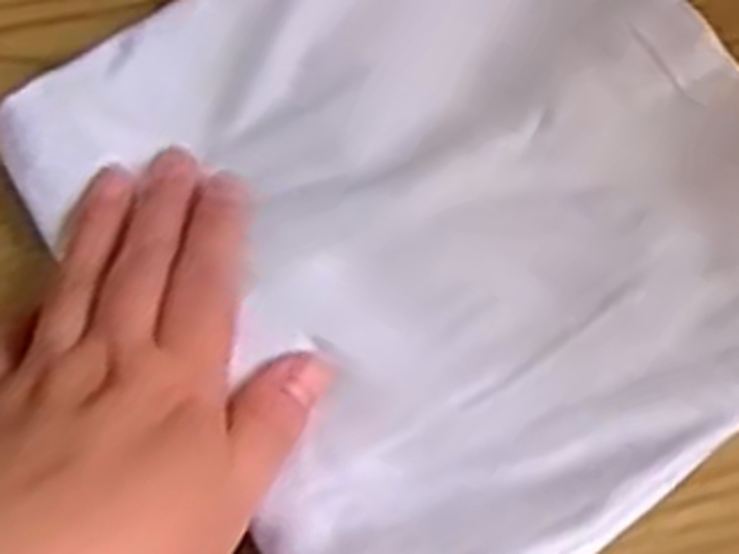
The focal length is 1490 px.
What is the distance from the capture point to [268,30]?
48.5 centimetres

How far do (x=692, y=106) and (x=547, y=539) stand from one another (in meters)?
0.142

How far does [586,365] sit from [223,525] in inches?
4.26

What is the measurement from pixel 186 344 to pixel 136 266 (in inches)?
1.28

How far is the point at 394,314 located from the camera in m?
0.445

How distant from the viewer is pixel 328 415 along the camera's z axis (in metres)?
0.438

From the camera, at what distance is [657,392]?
16.50 inches

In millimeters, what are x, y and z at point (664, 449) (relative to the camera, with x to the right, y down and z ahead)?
(82, 49, 413)

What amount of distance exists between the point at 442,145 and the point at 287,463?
109mm

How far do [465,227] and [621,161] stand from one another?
52 mm

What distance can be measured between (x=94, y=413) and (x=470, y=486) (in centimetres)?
10.2

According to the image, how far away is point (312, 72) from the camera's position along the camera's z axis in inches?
19.12

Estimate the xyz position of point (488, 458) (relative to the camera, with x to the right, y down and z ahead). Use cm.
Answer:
(3.4, 5.1, 42.1)

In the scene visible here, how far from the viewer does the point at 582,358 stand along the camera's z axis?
1.407ft

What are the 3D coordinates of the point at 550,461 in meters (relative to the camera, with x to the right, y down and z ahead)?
(0.051, 0.051, 0.417)

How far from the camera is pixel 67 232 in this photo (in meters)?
0.478

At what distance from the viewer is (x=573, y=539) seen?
410 millimetres

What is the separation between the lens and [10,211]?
505 mm
